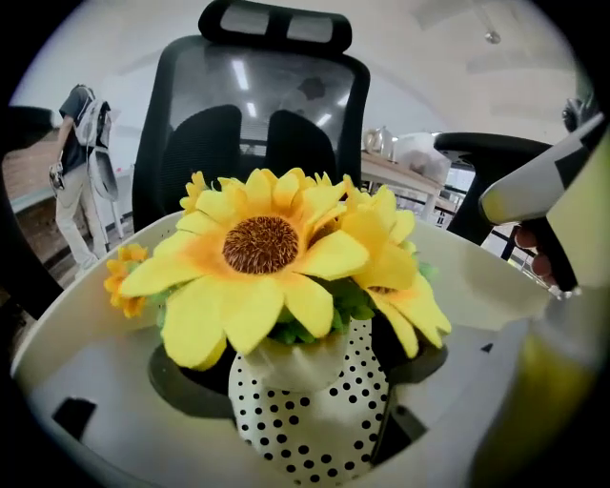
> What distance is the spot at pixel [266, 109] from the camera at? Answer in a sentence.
That's 200 mm.
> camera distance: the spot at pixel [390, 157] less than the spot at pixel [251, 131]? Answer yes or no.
no
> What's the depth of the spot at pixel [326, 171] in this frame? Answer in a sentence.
It's roughly 262 mm from the lens.
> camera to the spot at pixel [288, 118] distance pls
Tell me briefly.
Estimated at 217 mm.
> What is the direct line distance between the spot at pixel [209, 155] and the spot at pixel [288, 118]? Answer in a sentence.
I get 153 mm.
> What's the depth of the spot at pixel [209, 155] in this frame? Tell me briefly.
Roughly 186 mm from the viewpoint.
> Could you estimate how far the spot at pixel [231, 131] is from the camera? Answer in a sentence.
That's 189 mm.
